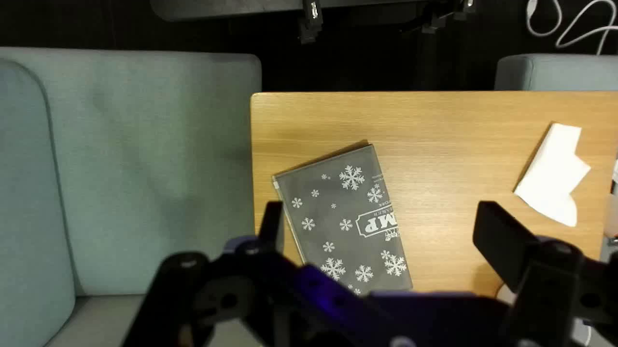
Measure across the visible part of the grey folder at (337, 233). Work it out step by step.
Physical size ~ 17.6 cm
Edges: (298, 246), (394, 215)
Apparent size = sqrt((394 - 298)**2 + (246 - 215)**2) = 101 px
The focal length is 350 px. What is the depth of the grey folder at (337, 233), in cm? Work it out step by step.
Depth = focal length * physical size / apparent size = 350 * 17.6 / 101 = 61.0 cm
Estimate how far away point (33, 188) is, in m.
0.742
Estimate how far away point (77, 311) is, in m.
0.892
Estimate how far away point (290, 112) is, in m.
0.568
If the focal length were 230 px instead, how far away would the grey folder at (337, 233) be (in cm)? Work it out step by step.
Depth = focal length * physical size / apparent size = 230 * 17.6 / 101 = 40.1 cm
